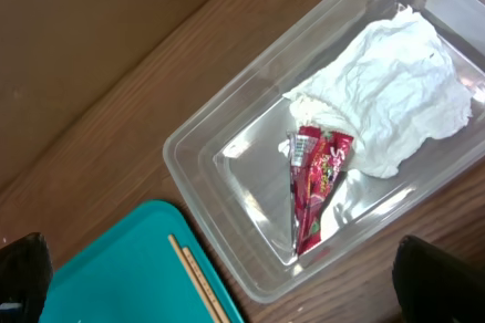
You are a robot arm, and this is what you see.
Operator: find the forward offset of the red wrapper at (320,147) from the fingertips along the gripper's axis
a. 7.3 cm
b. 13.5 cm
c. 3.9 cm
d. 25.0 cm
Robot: d
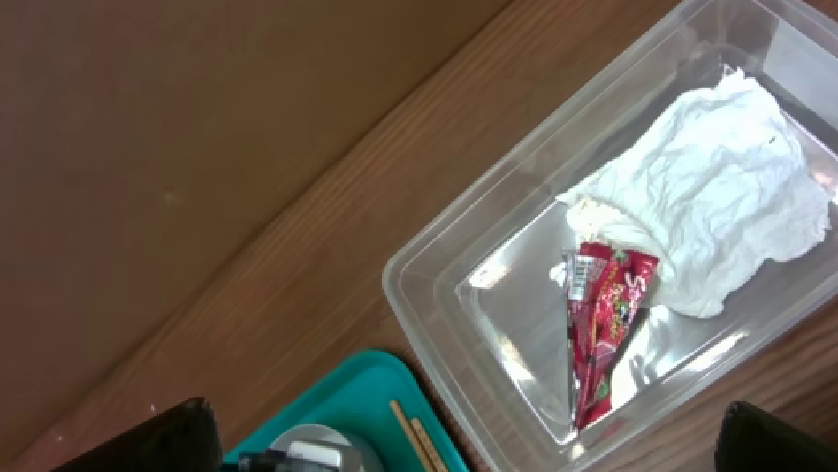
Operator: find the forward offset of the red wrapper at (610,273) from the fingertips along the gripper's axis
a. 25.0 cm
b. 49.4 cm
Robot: a
